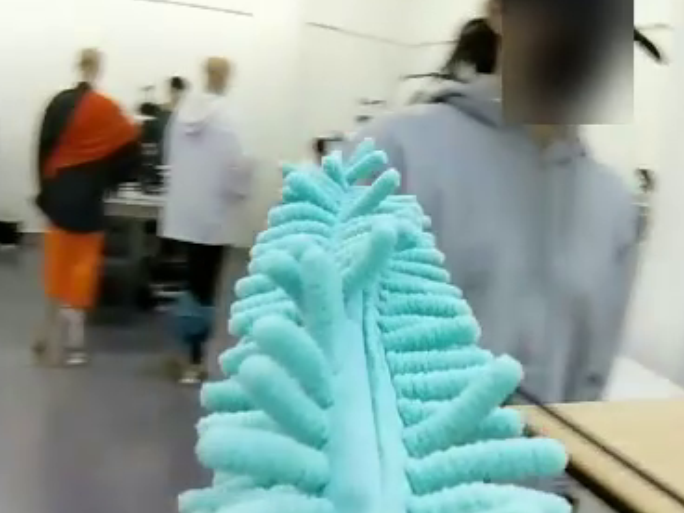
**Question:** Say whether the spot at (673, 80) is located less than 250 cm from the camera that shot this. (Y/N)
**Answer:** Y

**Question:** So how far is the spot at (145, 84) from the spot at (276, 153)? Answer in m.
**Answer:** 1.294 m

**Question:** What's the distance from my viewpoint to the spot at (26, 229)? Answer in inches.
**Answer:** 200.8 in

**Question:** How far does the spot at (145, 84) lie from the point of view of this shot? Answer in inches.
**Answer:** 202.7 in

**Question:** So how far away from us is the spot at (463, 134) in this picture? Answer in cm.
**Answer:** 78.8 cm

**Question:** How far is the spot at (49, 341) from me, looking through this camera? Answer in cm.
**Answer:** 334.7 cm

